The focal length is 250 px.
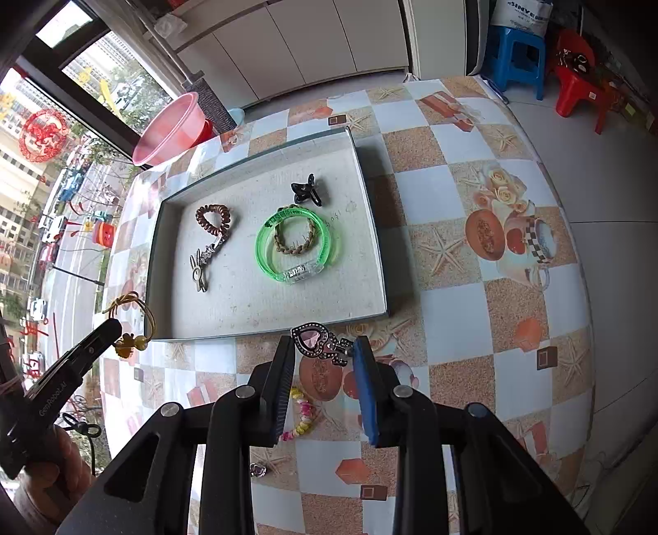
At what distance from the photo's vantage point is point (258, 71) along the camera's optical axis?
953 mm

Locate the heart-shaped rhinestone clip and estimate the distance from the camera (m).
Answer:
(321, 344), 0.124 m

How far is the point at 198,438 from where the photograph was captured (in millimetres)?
64

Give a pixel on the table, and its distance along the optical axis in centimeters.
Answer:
(514,309), 17.8 centimeters

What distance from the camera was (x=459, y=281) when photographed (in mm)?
202

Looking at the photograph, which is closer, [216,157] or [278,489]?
[278,489]

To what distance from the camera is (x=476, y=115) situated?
9.15 inches

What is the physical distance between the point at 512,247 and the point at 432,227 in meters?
0.084

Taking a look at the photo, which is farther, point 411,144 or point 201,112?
point 201,112

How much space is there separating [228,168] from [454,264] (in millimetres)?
283

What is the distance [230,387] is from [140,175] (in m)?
0.491

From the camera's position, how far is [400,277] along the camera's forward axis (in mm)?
221

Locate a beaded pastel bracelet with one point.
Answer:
(305,416)

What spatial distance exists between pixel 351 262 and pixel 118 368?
15.83 inches

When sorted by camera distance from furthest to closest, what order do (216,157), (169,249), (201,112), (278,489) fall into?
(201,112), (216,157), (169,249), (278,489)

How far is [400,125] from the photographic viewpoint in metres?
0.260

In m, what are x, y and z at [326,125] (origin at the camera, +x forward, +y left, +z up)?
(0.297, -0.006, 0.212)

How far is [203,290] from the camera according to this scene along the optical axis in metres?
0.278

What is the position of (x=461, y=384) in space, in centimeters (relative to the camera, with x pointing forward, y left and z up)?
(18.0, -11.9, -8.9)

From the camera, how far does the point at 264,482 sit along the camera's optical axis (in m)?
0.202
